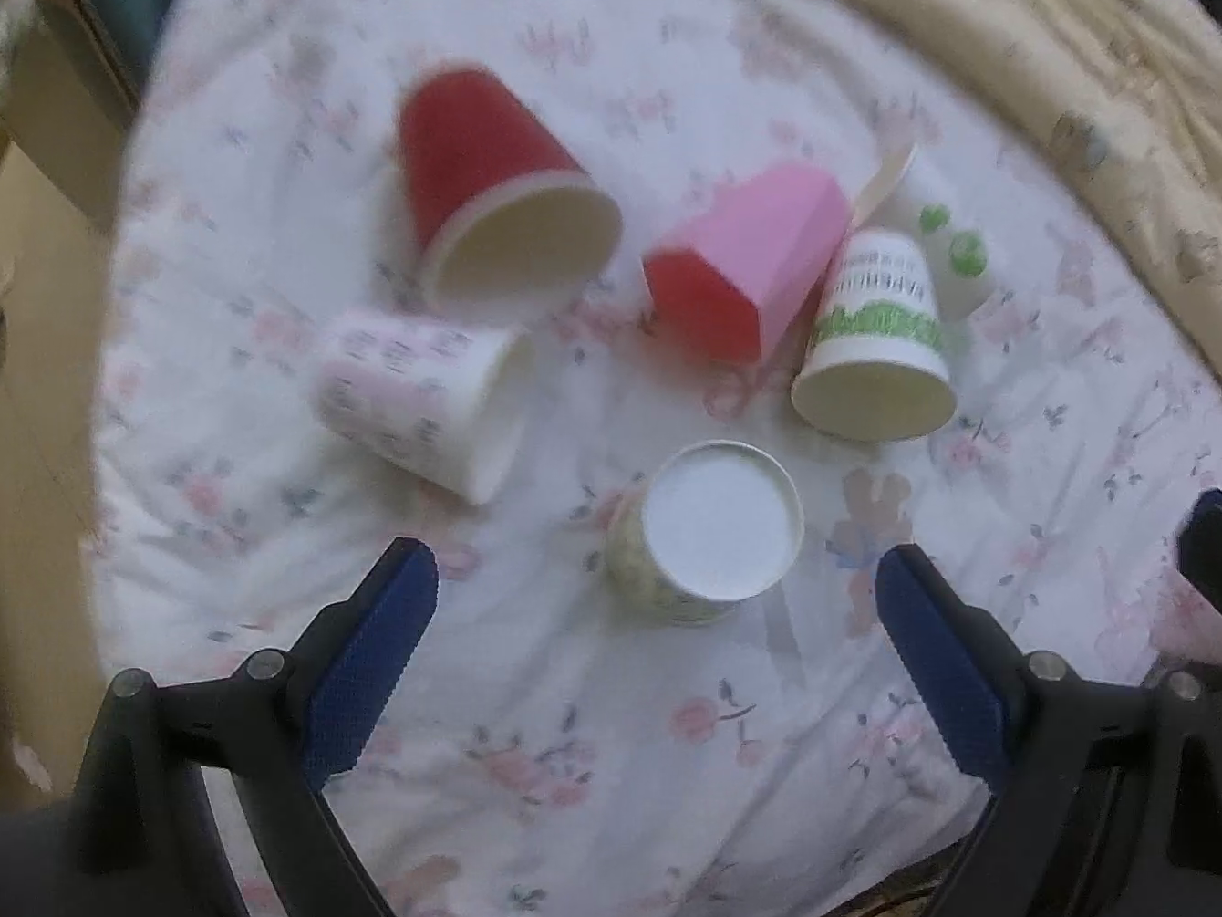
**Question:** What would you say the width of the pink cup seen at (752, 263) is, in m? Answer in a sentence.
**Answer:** The width of the pink cup seen at (752, 263) is 0.060 m.

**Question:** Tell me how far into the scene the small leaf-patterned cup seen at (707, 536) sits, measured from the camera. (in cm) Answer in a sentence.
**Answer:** The depth of the small leaf-patterned cup seen at (707, 536) is 17.5 cm.

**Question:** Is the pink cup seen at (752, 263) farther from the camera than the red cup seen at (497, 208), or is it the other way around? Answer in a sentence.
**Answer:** Comparing how far the pink cup seen at (752, 263) and the red cup seen at (497, 208) are from the camera, the farther is the pink cup.

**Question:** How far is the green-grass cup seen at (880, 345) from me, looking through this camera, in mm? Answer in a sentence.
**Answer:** The distance between the lens and the green-grass cup seen at (880, 345) is 208 mm.

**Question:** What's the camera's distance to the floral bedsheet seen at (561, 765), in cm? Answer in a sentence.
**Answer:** The distance between the lens and the floral bedsheet seen at (561, 765) is 19.0 cm.

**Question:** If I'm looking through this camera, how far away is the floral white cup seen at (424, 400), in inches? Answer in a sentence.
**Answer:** The floral white cup seen at (424, 400) appears at a camera distance of 6.9 in.

